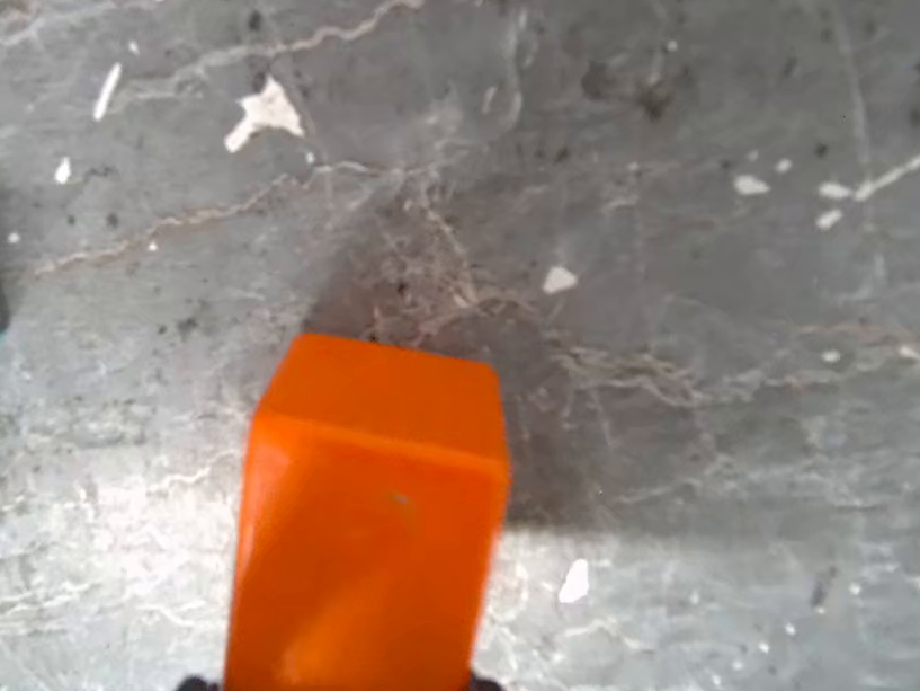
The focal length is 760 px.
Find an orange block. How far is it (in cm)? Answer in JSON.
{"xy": [377, 450], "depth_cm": 8.3}
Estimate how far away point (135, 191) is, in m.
0.109
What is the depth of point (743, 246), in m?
0.101
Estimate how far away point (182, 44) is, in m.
0.103
